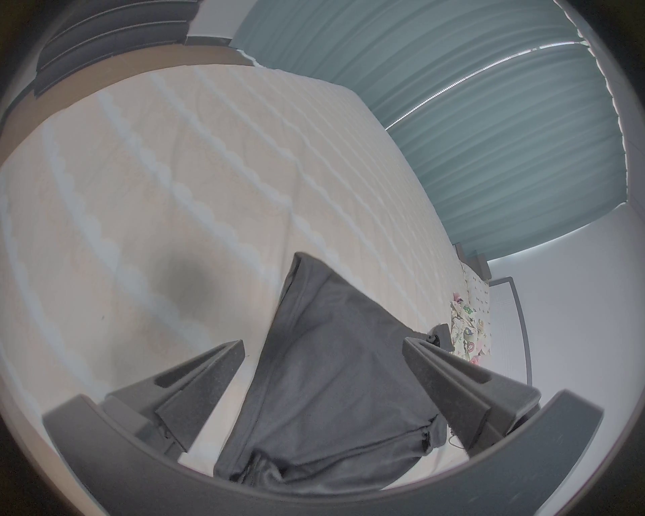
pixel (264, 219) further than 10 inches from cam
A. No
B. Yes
A

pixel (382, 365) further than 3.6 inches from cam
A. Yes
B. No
A

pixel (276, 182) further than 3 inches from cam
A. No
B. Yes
B

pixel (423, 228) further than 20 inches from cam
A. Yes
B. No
A

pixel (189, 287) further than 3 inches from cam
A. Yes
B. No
A

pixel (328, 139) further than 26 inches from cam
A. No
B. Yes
A

